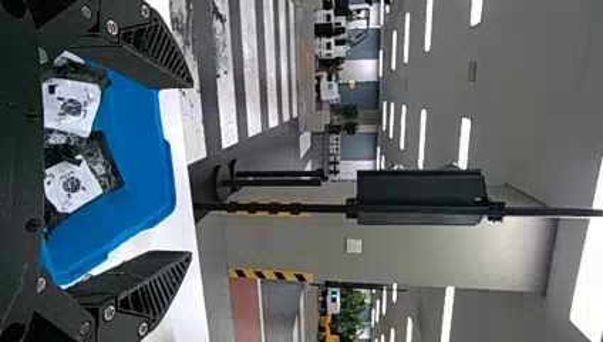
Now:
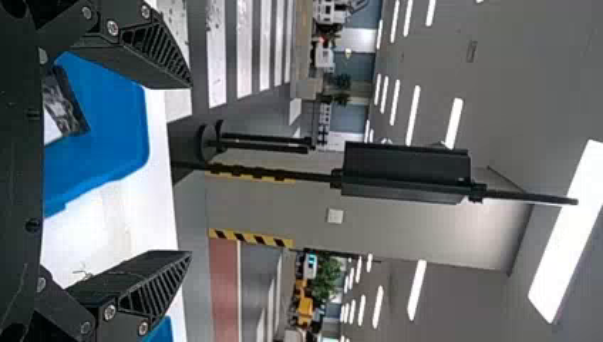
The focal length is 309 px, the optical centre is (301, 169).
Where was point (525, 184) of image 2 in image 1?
[547, 198]
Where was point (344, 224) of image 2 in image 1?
[364, 253]
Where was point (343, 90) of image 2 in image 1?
[351, 119]
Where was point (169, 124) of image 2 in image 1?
[189, 166]
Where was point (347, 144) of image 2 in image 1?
[359, 173]
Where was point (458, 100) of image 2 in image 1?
[466, 120]
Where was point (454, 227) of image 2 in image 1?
[478, 248]
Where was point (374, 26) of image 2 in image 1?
[375, 56]
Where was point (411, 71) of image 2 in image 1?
[416, 96]
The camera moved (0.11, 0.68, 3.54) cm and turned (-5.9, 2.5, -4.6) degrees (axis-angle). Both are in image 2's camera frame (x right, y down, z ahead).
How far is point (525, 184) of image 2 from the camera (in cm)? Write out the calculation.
Match in image 1: (547, 198)
Lens distortion: small
Corrected for the turn = (547, 198) rotated by (5.9, -2.5, 4.6) degrees = (522, 184)
Parallax in x = 522 − 525 = -3 px, too small to triangulate
Depth ≈ 254.5 cm
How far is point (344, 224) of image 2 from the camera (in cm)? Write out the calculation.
Match in image 1: (364, 253)
Lens distortion: small
Corrected for the turn = (364, 253) rotated by (5.9, -2.5, 4.6) degrees = (343, 223)
Parallax in x = 343 − 344 = -1 px, too small to triangulate
Depth ≈ 267.0 cm
